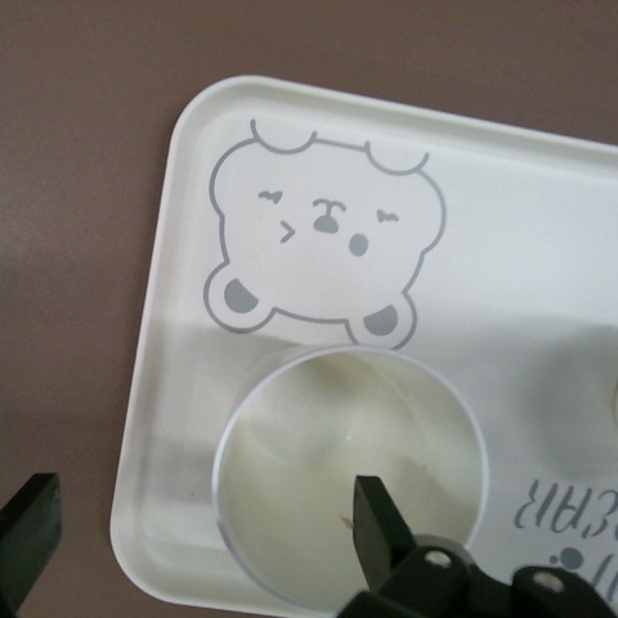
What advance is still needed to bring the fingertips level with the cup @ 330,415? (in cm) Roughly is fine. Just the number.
5
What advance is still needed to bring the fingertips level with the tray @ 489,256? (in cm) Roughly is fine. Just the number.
6
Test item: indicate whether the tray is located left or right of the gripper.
right
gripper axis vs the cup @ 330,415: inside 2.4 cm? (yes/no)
no
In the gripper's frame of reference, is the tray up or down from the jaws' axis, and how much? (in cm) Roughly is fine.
up 8
